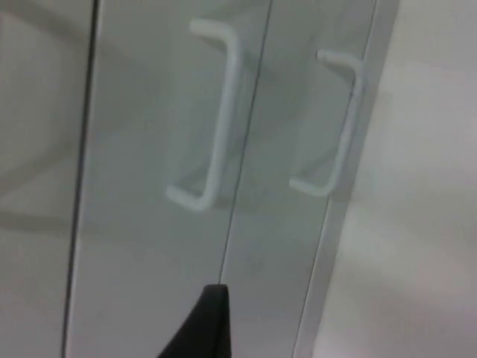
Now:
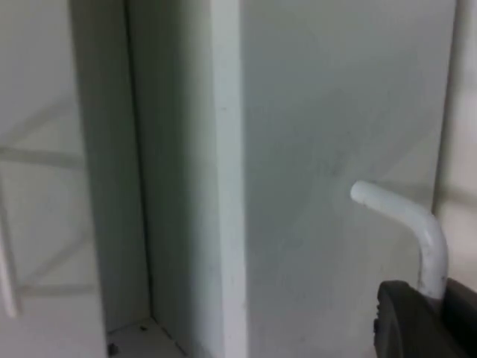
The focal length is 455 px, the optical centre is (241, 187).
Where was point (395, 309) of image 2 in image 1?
on the gripper
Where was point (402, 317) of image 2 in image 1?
on the gripper
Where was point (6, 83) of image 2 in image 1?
out of view
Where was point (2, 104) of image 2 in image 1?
out of view
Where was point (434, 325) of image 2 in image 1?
on the gripper
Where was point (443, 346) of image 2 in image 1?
on the gripper
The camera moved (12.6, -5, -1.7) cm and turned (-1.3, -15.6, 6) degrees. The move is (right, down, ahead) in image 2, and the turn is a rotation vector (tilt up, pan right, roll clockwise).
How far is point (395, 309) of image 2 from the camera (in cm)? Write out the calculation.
Same point in image 1: it moves with the camera, so can't triangulate
Estimated depth ≈ 12.3 cm
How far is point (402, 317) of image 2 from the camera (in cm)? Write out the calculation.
Same point in image 1: it moves with the camera, so can't triangulate
Estimated depth ≈ 11.9 cm
